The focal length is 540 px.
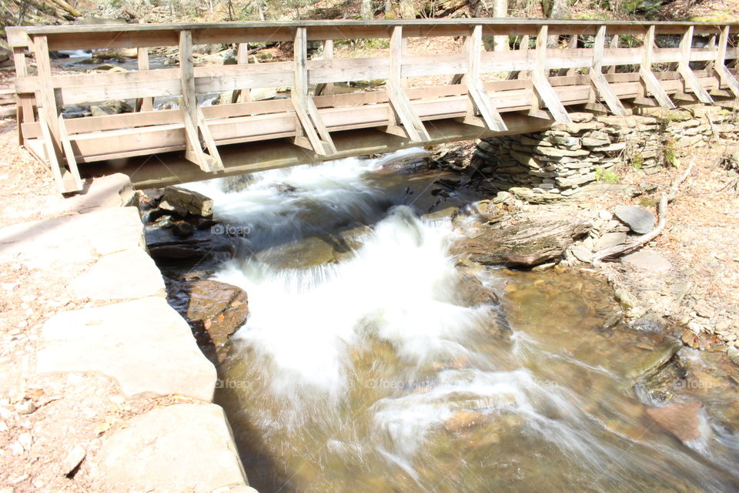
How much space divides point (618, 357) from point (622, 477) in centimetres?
181

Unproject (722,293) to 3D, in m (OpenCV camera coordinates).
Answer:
(4.46, 0.60, 6.84)

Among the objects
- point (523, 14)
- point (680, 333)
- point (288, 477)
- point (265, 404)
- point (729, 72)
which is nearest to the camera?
point (288, 477)

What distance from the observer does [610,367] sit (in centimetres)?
604

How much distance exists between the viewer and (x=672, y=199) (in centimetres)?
874

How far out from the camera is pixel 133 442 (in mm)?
2557

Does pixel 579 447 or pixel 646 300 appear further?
pixel 646 300

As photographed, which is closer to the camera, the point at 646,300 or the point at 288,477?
the point at 288,477

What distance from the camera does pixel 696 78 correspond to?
10.1 metres

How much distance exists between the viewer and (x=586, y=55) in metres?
8.61

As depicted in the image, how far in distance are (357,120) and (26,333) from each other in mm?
4504

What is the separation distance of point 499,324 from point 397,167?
5.65m

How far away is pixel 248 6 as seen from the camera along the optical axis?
25.9 metres

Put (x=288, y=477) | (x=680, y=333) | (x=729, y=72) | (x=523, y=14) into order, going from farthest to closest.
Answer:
(x=523, y=14)
(x=729, y=72)
(x=680, y=333)
(x=288, y=477)

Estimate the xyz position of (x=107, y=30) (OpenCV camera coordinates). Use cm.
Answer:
(-240, -198, 496)

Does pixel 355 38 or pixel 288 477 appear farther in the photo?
pixel 355 38

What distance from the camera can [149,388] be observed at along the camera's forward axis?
9.41 ft

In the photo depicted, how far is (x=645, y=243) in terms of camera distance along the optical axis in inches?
316

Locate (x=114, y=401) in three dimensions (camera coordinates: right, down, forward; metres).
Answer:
(-1.31, 0.80, 2.79)

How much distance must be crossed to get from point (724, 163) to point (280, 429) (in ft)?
29.2

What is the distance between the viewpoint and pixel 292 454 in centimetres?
479

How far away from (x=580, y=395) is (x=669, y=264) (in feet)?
9.90

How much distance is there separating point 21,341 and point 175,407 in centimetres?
114
